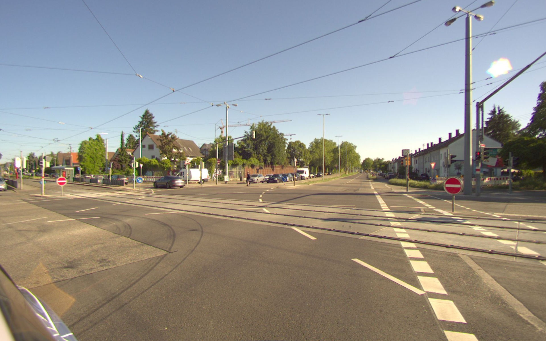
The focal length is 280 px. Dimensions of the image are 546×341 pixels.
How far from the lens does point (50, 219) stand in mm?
10042

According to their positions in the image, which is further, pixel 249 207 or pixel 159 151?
pixel 159 151

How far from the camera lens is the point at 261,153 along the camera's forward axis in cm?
7064

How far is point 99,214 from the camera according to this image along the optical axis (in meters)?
11.2

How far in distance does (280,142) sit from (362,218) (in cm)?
6467

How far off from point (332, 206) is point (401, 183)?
3278 centimetres

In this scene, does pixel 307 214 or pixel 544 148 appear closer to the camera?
pixel 307 214

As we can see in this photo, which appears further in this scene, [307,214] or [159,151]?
[159,151]

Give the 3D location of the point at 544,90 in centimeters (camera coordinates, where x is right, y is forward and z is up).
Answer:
(5220, 5376, 1462)

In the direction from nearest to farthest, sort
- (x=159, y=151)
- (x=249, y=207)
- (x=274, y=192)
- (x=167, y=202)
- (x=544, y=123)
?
(x=249, y=207) → (x=167, y=202) → (x=274, y=192) → (x=544, y=123) → (x=159, y=151)

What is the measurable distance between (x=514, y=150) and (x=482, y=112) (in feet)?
47.8

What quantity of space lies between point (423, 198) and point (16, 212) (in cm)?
2056

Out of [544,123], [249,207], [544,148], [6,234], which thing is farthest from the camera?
[544,123]

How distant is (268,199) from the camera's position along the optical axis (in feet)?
57.8

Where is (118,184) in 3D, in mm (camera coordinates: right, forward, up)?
(-18961, 35803, -1804)

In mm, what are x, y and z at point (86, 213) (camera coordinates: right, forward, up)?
(-7472, 11659, -1761)

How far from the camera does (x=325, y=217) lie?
9.51 m

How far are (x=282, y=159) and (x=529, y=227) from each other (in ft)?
228

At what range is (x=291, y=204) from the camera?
14.0 meters

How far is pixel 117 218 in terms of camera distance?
10210mm

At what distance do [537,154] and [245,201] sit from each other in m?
29.1

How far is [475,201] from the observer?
585 inches

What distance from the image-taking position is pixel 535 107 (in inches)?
2254
